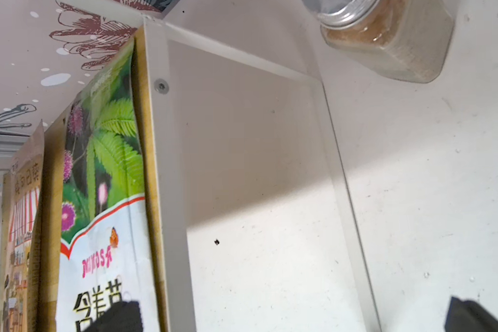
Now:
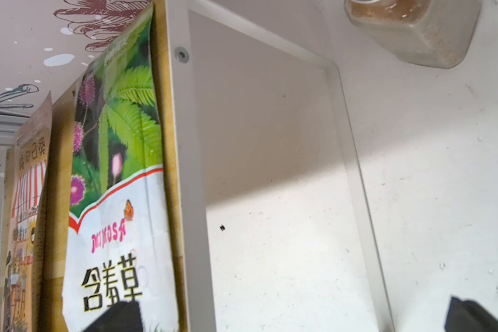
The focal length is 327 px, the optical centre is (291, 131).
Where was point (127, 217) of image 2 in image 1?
[112, 244]
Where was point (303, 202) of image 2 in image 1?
[293, 215]
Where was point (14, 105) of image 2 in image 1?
[13, 125]
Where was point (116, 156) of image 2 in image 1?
[102, 185]
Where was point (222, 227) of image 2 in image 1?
[217, 242]
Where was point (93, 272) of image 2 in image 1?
[84, 297]
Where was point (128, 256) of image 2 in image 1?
[115, 282]
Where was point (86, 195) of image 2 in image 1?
[76, 221]
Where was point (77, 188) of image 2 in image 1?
[68, 215]
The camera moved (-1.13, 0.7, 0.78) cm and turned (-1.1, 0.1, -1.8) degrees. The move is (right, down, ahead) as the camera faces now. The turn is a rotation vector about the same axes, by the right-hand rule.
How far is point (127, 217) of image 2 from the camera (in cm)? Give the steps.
Same point in image 1: (112, 244)
Lens distortion: small, but non-square pixels can throw off triangulation
Depth by eye ≈ 14.7 cm
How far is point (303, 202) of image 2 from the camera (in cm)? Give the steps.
Same point in image 1: (293, 215)
Lens distortion: small
With the camera's turn undone = (293, 215) rotated by (1.1, -0.1, 1.8) degrees = (290, 208)
Disparity in x = 290 - 303 = -13 px
Pixels from centre = 290 - 291 = -1 px
Depth = (focal length · move right - pixels from centre · move ahead) / disparity = (327 · (-1.13) - (-1) · 0.78) / (-13) = (-369.51 - (-0.78)) / (-13) = -368.73 / (-13) = 28.4 cm
